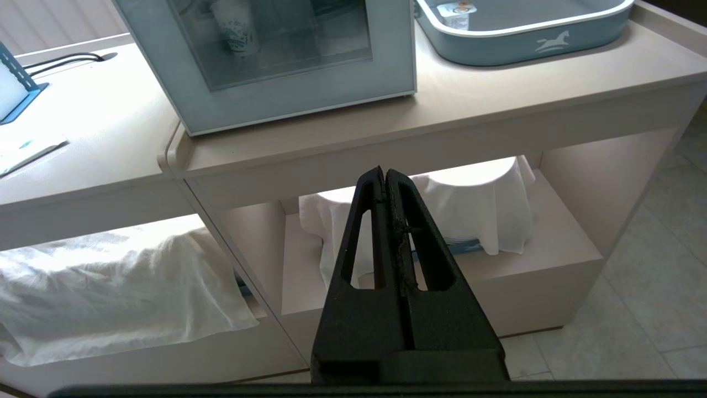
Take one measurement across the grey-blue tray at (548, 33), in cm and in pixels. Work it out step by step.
True span ≈ 33.6 cm
Edges: (424, 33), (621, 33)
Span in the image = 621 - 424 = 197 px
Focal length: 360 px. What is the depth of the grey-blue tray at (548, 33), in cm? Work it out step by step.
Depth = focal length · true span / span in the image = 360 · 33.6 / 197 = 61.4 cm
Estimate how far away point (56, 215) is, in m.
0.584
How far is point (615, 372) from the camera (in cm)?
103.5
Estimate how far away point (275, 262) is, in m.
0.929
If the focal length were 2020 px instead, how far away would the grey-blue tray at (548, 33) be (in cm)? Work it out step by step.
Depth = focal length · true span / span in the image = 2020 · 33.6 / 197 = 344.5 cm
